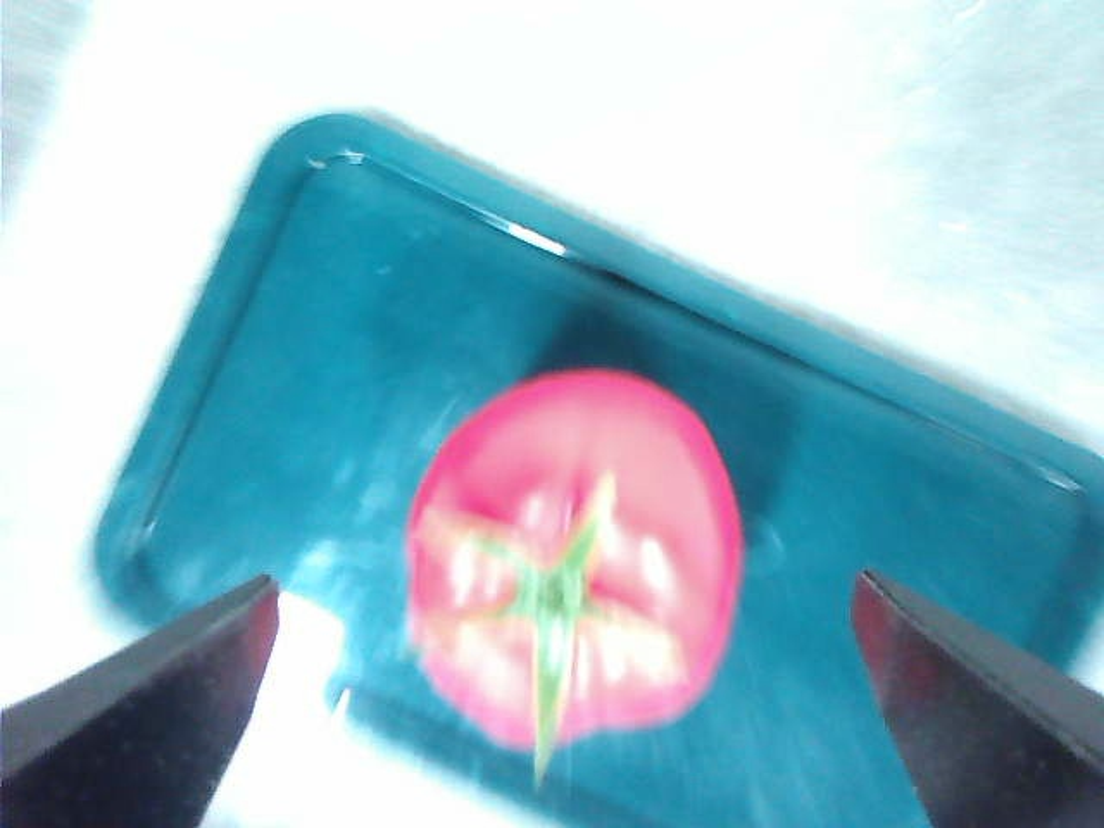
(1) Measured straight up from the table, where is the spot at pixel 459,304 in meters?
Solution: 0.000 m
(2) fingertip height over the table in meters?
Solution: 0.097 m
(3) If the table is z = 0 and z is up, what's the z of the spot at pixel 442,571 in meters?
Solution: 0.067 m
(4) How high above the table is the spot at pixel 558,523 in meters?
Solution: 0.072 m
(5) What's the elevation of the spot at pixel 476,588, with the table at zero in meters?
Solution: 0.068 m
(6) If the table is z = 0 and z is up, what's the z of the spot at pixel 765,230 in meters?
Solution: 0.000 m
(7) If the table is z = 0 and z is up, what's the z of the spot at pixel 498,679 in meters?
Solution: 0.065 m
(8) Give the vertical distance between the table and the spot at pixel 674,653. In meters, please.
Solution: 0.067 m
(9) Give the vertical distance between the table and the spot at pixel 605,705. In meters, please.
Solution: 0.064 m
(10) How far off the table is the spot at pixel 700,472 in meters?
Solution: 0.063 m
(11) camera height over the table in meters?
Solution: 0.218 m
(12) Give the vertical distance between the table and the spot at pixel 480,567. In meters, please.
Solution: 0.069 m
